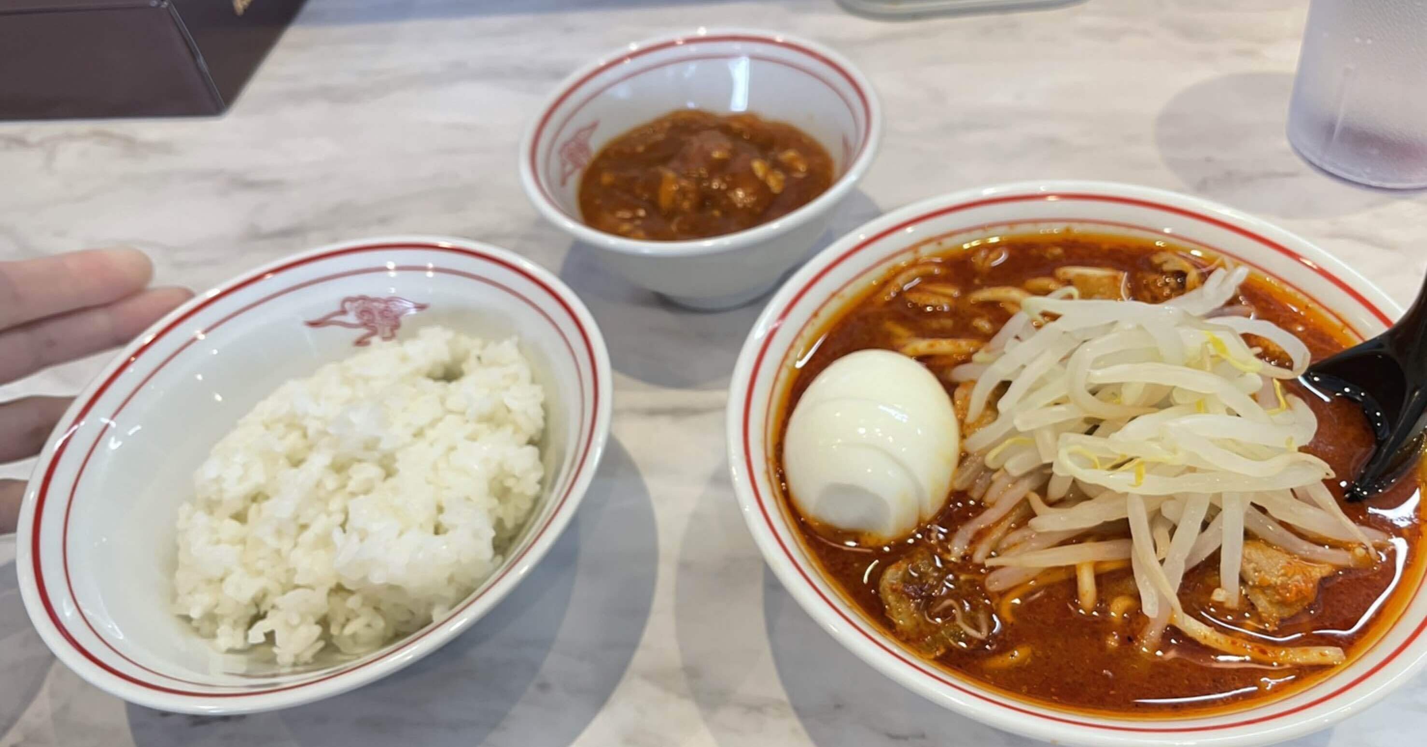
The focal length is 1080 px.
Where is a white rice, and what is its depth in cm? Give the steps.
Pixel: (363, 499)
Endpoints: (186, 616), (531, 379)
Apparent size = sqrt((531 - 186)^2 + (616 - 379)^2) = 419 px
Physical size: about 11.5 cm
Distance = focal length * physical size / apparent size = 1080 * 11.5 / 419 = 29.6 cm
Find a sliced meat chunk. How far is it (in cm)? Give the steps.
Pixel: (932, 604)
Endpoints: (888, 567), (981, 644)
Apparent size = sqrt((981 - 888)^2 + (644 - 567)^2) = 121 px
Physical size: about 2.9 cm
Distance = focal length * physical size / apparent size = 1080 * 2.9 / 121 = 25.9 cm
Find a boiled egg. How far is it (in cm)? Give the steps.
Pixel: (872, 446)
Endpoints: (848, 530), (898, 353)
Apparent size = sqrt((898 - 848)^2 + (530 - 353)^2) = 184 px
Physical size: about 4.7 cm
Distance = focal length * physical size / apparent size = 1080 * 4.7 / 184 = 27.6 cm
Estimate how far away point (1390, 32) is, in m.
0.36
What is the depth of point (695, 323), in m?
0.39
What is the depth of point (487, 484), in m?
0.30
